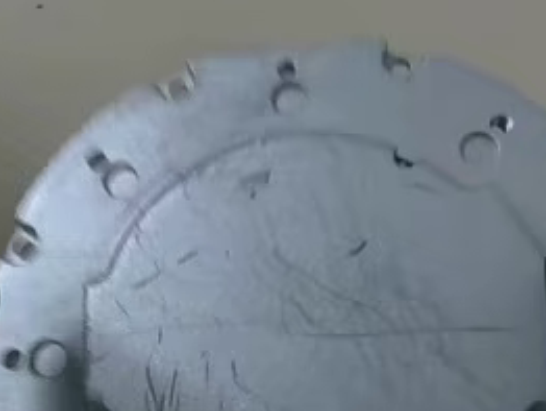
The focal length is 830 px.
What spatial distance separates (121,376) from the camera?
0.097 meters

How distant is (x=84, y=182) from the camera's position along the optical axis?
10.7 centimetres

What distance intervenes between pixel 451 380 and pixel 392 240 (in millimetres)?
18

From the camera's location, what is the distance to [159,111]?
0.108 metres

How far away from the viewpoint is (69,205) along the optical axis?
0.106 metres

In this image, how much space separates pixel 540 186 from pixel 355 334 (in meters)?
0.030

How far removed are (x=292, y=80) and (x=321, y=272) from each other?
26 millimetres

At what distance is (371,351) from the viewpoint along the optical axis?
97 mm

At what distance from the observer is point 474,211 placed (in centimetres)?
10.3

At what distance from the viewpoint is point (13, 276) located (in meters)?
0.103

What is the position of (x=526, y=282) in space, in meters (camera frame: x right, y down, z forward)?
(0.030, 0.009, 0.101)

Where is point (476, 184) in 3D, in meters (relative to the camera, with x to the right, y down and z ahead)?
(0.025, -0.003, 0.105)

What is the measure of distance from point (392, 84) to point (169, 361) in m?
0.045

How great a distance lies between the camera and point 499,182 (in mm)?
105

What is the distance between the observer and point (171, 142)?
106 millimetres

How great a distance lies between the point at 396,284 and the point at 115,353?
0.035 metres

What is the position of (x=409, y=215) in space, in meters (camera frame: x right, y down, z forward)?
(0.016, 0.001, 0.103)
